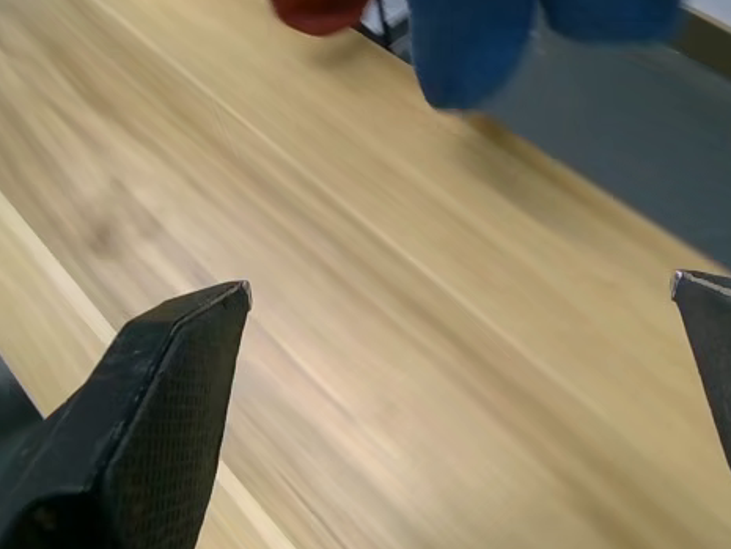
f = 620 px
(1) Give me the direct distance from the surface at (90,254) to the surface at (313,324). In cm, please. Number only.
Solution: 13.8
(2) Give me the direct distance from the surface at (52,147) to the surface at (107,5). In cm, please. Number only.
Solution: 12.9
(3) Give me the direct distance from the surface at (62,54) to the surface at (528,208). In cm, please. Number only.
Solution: 34.1
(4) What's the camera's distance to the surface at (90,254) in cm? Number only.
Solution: 34.2
